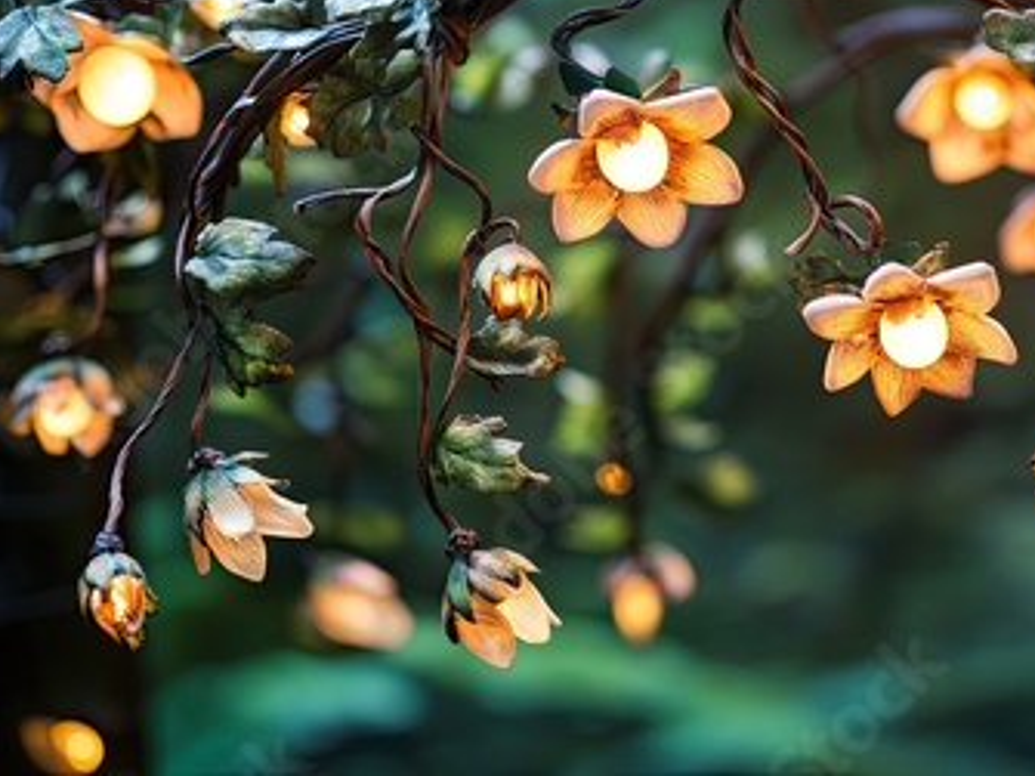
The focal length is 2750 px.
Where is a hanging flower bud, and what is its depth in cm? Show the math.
Pixel: (492, 601)
Endpoints: (452, 533), (514, 660)
Apparent span = sqrt((514 - 452)^2 + (660 - 533)^2) = 141 px
Physical span: about 4.9 cm
Depth = focal length * physical span / apparent span = 2750 * 4.9 / 141 = 95.6 cm
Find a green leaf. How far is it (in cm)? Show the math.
Pixel: (245, 264)
Endpoints: (190, 261), (313, 264)
Apparent span = sqrt((313 - 190)^2 + (264 - 261)^2) = 123 px
Physical span: about 4.3 cm
Depth = focal length * physical span / apparent span = 2750 * 4.3 / 123 = 96.1 cm
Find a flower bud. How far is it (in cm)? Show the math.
Pixel: (115, 595)
Endpoints: (100, 551), (137, 647)
Apparent span = sqrt((137 - 100)^2 + (647 - 551)^2) = 103 px
Physical span: about 3.6 cm
Depth = focal length * physical span / apparent span = 2750 * 3.6 / 103 = 96.1 cm
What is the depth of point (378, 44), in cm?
96.3
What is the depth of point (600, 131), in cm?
95.3
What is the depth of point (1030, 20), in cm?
95.2
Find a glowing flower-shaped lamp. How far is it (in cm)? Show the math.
Pixel: (637, 165)
Endpoints: (532, 187), (727, 125)
Apparent span = sqrt((727 - 532)^2 + (187 - 125)^2) = 205 px
Physical span: about 7.2 cm
Depth = focal length * physical span / apparent span = 2750 * 7.2 / 205 = 96.6 cm
